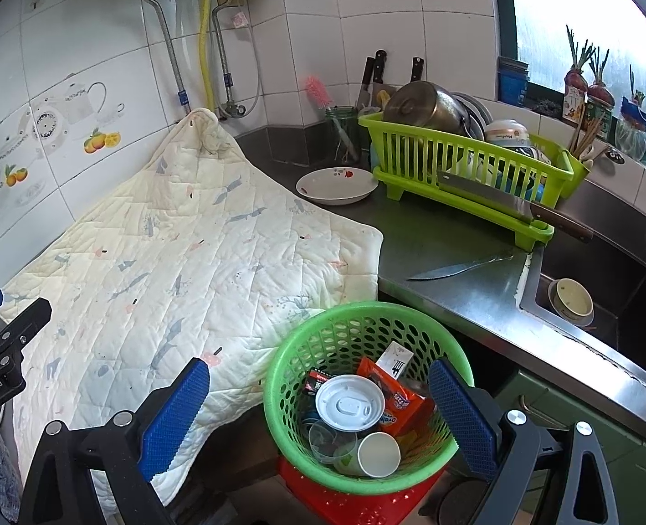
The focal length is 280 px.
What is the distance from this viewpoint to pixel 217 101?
65.3cm

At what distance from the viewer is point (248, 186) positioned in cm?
62.2

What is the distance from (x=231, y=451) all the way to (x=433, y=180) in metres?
0.98

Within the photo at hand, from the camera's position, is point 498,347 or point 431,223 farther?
point 431,223

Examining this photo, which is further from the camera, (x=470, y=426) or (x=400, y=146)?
(x=400, y=146)

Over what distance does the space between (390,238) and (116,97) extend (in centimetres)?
71.4

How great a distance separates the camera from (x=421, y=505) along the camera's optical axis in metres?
0.62

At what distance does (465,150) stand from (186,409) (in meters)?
0.50

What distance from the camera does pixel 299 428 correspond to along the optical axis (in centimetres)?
36.3

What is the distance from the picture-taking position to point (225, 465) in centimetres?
71.4

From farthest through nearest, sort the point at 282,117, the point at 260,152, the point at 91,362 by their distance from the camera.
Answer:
1. the point at 260,152
2. the point at 282,117
3. the point at 91,362

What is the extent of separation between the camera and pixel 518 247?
44.0 centimetres

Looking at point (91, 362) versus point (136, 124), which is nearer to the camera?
point (91, 362)

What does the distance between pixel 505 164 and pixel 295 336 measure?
0.44m

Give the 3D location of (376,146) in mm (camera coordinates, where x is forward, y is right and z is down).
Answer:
(541, 111, -240)

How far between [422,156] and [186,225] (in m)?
0.52

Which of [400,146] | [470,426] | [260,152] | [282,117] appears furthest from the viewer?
[260,152]

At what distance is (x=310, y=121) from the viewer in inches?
29.80

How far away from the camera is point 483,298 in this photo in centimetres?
36.1

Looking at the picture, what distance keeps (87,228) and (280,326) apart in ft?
1.79

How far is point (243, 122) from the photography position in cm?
76.4

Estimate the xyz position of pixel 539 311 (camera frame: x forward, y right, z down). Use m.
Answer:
(0.323, 0.326, 0.066)

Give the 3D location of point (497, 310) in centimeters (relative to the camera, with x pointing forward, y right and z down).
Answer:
(34.2, 25.0, 6.4)
